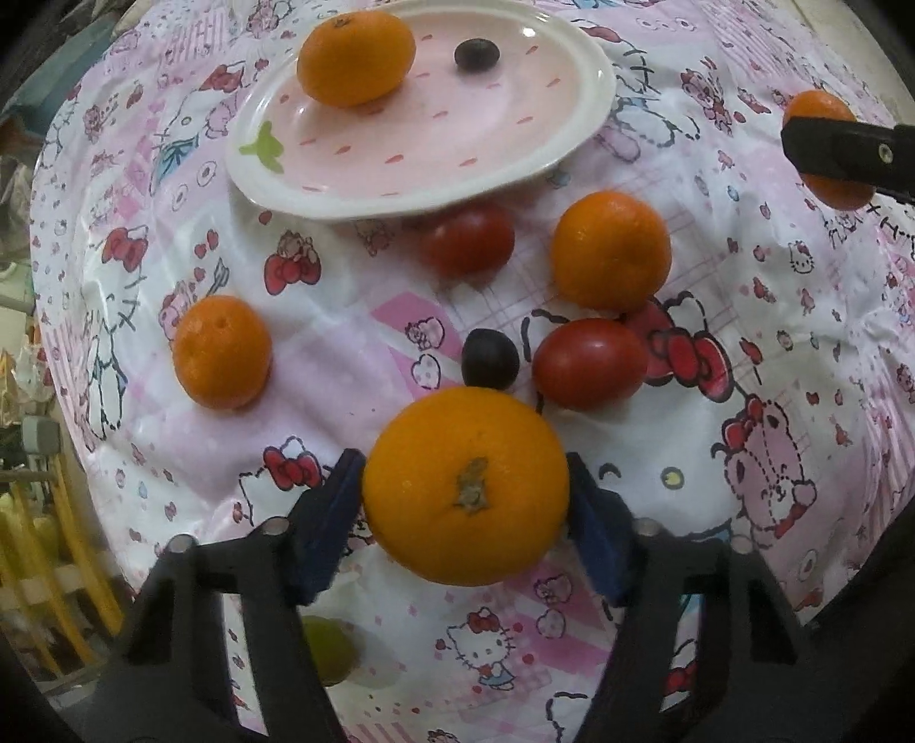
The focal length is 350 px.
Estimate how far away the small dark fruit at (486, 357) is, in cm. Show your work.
Physical size ≈ 1.9 cm
Edges: (462, 355), (519, 362)
Apparent size = √((519 − 462)² + (362 − 355)²) = 57 px
Distance = focal length × physical size ÷ apparent size = 350 × 1.9 ÷ 57 = 11.7 cm
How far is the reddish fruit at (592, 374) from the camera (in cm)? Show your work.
Physical size ≈ 2.9 cm
Edges: (575, 320), (603, 405)
Apparent size = √((603 − 575)² + (405 − 320)²) = 89 px
Distance = focal length × physical size ÷ apparent size = 350 × 2.9 ÷ 89 = 11.4 cm
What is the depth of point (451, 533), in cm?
7.9
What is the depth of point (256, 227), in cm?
13.6
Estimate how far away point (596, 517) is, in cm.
7.8
